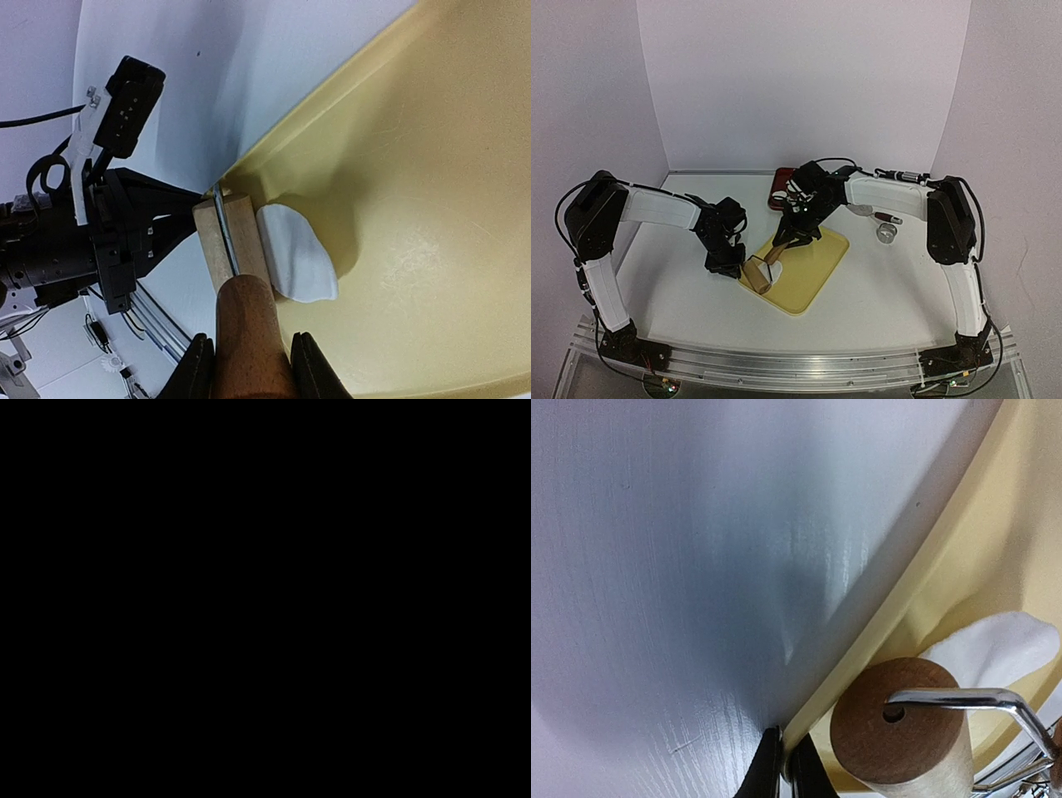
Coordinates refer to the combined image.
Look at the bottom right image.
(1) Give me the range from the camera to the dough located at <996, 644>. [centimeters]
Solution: Looks like 9.6 centimeters.
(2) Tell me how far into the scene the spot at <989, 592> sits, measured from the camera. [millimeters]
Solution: About 90 millimeters from the camera.
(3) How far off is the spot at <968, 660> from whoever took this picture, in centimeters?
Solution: Close to 9.6 centimeters.
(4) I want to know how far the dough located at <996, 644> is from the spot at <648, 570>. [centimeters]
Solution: Looks like 12.9 centimeters.
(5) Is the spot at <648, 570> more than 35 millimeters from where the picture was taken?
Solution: Yes
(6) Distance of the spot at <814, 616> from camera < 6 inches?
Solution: Yes
